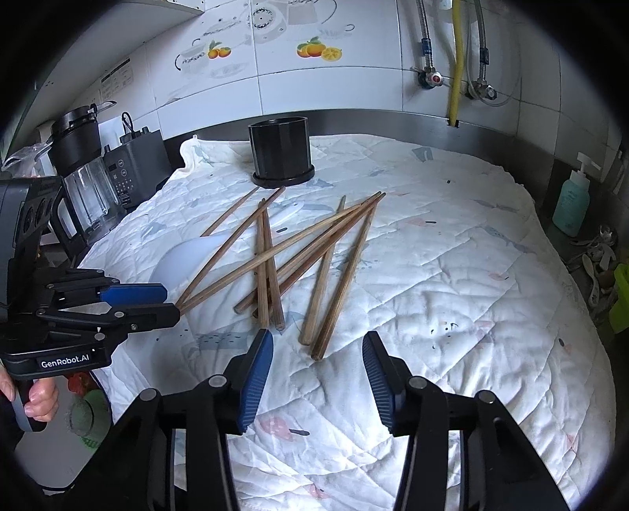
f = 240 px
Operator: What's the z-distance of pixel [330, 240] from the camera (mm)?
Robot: Around 240 millimetres.
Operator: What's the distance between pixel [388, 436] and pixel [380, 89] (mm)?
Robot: Around 589 millimetres.
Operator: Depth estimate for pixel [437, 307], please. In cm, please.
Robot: Around 17.1 centimetres.
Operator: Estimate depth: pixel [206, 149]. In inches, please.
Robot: Around 20.2 inches.
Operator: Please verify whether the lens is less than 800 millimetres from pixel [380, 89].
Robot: Yes.
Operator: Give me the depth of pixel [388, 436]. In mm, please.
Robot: Around 125 millimetres.
